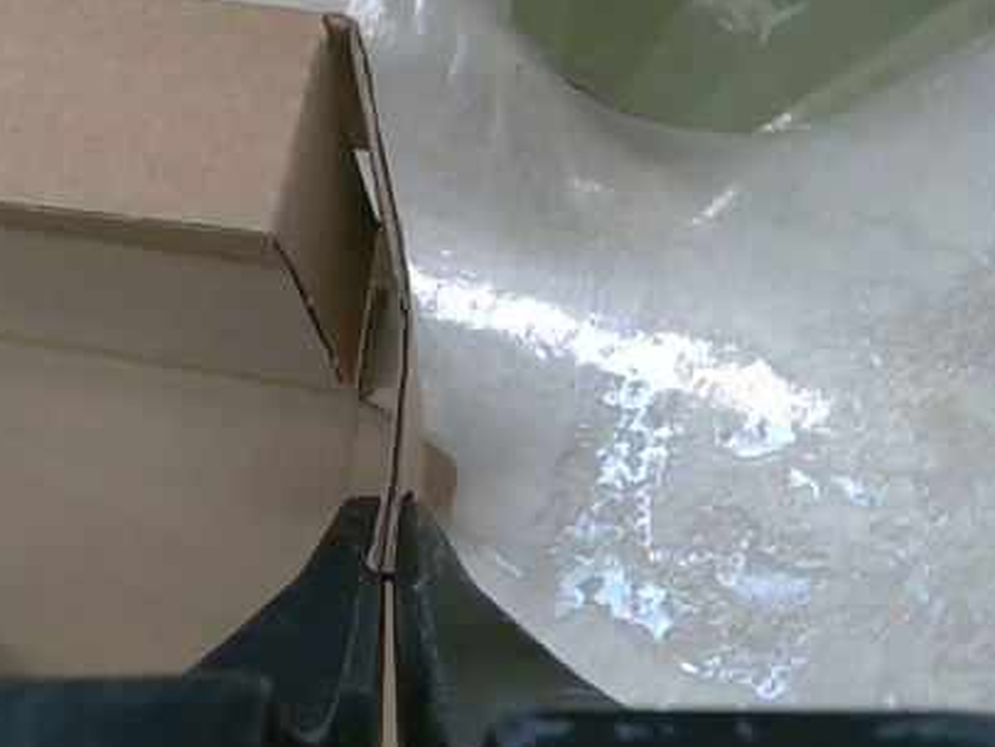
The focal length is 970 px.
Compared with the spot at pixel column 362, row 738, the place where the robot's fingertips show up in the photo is higher.
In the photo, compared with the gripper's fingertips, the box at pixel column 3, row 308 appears higher.
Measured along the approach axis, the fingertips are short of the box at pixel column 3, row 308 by 9.1 centimetres.
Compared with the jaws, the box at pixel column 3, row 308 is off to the left.
